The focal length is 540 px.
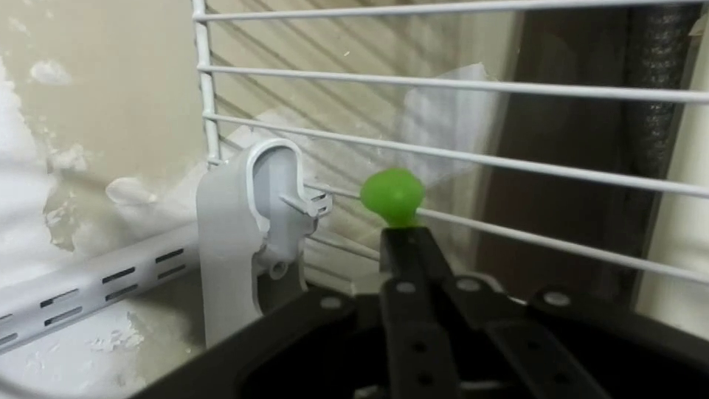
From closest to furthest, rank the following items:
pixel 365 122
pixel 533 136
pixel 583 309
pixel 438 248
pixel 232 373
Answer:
1. pixel 232 373
2. pixel 583 309
3. pixel 438 248
4. pixel 365 122
5. pixel 533 136

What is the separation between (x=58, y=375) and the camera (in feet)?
0.919

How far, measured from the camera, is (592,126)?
3.091 feet

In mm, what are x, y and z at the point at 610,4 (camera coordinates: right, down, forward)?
(71, -55, 157)

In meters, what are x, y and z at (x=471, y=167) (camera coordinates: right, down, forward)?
(0.132, -0.037, 0.632)

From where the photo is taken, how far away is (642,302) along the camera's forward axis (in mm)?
330

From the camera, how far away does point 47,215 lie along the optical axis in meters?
0.263

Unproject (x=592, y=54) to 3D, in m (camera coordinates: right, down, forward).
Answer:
(0.368, -0.226, 0.874)

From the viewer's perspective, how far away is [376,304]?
131mm

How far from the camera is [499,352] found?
10.0 cm

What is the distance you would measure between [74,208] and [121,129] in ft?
0.160

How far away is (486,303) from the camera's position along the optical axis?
0.406ft

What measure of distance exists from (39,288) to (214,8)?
0.616 ft

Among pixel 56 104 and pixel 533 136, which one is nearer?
pixel 56 104

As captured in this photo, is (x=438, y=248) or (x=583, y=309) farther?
(x=438, y=248)

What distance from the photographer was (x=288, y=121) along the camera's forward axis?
0.390m

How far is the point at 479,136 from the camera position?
627 millimetres

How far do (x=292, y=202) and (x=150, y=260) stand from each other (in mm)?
101

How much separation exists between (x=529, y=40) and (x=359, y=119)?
0.338 metres

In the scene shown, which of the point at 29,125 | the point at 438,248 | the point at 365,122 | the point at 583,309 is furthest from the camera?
the point at 365,122

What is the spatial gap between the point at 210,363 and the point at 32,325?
0.652 ft

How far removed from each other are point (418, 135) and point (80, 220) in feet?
1.101

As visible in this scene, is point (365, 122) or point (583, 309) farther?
point (365, 122)
